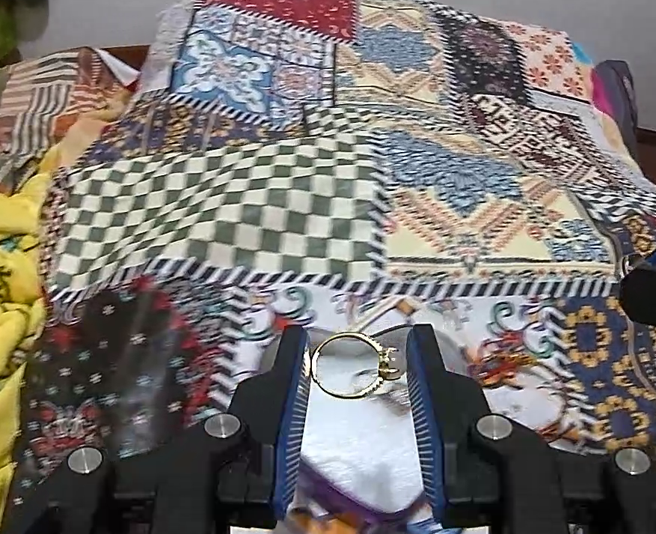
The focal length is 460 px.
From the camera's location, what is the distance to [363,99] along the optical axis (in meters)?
0.555

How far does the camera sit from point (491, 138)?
0.549 meters

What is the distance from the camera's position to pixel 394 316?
0.266 metres

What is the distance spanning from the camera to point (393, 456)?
18.4 centimetres

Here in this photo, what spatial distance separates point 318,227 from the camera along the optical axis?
0.294m

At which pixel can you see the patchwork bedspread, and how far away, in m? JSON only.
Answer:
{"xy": [224, 207], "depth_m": 0.285}

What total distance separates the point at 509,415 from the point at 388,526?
9.1 centimetres

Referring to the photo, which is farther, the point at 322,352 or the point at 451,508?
the point at 322,352

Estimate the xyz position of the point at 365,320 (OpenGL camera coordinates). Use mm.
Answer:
(21, -31, -261)

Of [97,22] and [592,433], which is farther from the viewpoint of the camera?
[97,22]

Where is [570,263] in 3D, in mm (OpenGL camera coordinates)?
(163, 0, -279)

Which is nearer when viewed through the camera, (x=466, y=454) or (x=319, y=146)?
(x=466, y=454)

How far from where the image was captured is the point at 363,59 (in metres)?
0.603

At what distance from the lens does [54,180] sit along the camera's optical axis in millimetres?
377

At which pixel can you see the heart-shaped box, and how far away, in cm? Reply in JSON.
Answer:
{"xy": [359, 454], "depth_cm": 18.5}

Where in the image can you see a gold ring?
(355, 375)

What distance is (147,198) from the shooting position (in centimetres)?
32.8

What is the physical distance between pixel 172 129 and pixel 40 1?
132.7cm

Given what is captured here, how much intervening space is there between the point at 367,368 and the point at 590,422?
13.5 cm

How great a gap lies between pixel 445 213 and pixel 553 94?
1.632 feet
